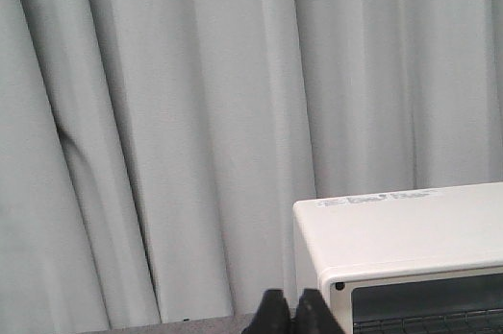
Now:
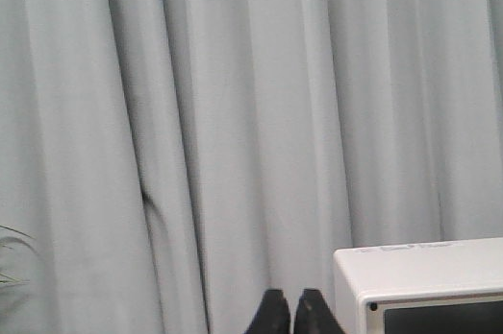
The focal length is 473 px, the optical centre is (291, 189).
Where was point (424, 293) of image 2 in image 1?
[401, 270]
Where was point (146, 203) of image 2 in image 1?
[65, 143]
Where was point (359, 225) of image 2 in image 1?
[323, 164]
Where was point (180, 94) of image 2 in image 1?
[98, 2]
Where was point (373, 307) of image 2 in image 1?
[340, 286]
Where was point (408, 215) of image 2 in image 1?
[379, 153]
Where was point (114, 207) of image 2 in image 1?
[26, 148]
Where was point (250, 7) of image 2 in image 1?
out of view
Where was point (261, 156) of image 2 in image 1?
[206, 84]
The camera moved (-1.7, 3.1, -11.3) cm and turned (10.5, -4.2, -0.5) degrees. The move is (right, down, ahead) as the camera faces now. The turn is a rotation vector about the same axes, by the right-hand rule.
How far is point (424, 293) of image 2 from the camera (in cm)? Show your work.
In image 1: (401, 270)
Lens distortion: small
With the camera's turn undone = (401, 270) rotated by (-10.5, 4.2, 0.5) degrees = (444, 367)
Parallax in y = 367 - 293 = 74 px
Pixels from centre = 367 - 189 = 178 px
Depth = (focal length · move down - pixels from centre · move ahead) / parallax = (473 · 3.1 - 178 · (-11.3)) / 74 = (1466.3 - (-2011.4)) / 74 = 3477.7 / 74 = 47.0 cm
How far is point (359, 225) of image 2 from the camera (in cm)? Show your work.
In image 1: (323, 164)
Lens distortion: small
With the camera's turn undone = (323, 164) rotated by (-10.5, 4.2, 0.5) degrees = (358, 252)
Parallax in y = 252 - 225 = 27 px
Pixels from centre = 252 - 189 = 63 px
Depth = (focal length · move down - pixels from centre · move ahead) / parallax = (473 · 3.1 - 63 · (-11.3)) / 27 = (1466.3 - (-711.9)) / 27 = 2178.2 / 27 = 80.7 cm
